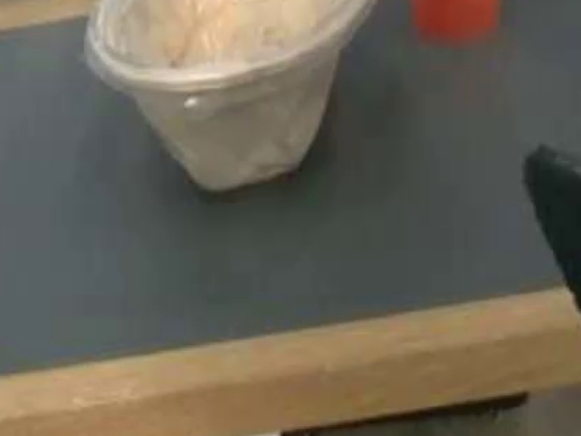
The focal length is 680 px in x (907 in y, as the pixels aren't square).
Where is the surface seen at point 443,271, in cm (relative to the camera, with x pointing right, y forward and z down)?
(5.5, 26.4, 1.4)

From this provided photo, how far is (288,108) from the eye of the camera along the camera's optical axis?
0.290m

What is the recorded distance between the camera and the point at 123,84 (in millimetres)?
268

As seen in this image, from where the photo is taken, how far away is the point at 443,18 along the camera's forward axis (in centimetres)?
44.8

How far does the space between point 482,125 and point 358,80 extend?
8.3 centimetres

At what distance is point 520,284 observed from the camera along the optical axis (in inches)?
10.05

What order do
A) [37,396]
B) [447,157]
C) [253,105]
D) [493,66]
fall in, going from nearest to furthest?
[37,396], [253,105], [447,157], [493,66]

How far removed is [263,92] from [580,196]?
16.6 centimetres

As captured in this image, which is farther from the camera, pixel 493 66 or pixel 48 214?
pixel 493 66

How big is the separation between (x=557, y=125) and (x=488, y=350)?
15.5cm

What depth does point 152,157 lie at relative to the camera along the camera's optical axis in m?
0.355

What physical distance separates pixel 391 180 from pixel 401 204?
2.0 centimetres

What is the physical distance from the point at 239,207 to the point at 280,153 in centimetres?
2.6

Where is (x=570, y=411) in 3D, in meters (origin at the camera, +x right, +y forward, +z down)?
(0.520, 1.412, 0.270)

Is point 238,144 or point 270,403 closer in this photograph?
point 270,403

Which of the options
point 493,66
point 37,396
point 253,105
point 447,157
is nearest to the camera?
point 37,396

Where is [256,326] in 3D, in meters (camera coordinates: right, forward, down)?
(-0.013, 0.245, 0.028)

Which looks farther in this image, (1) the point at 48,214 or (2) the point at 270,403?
(1) the point at 48,214

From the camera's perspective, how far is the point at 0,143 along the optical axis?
1.262 feet

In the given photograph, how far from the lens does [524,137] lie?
0.345 metres

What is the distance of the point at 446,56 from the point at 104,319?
0.850 feet

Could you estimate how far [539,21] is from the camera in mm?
455

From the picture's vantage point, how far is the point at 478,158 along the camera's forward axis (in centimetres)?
33.2
